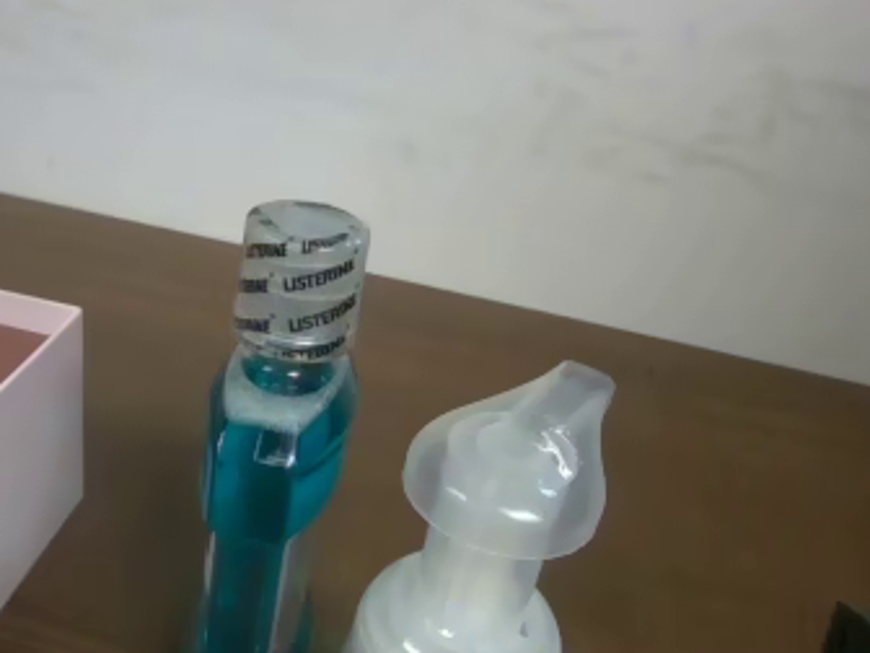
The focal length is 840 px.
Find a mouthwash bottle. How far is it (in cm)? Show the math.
Location: (286, 389)
Edge pixels: (206, 475), (328, 498)
Size in the image = √((328 − 206)² + (498 − 475)²) = 124 px
Actual size ≈ 3.2 cm
Distance = focal length × actual size ÷ size in the image = 840 × 3.2 ÷ 124 = 21.7 cm
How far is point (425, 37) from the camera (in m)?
0.559
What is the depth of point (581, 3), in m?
0.533
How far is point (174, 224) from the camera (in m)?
0.652
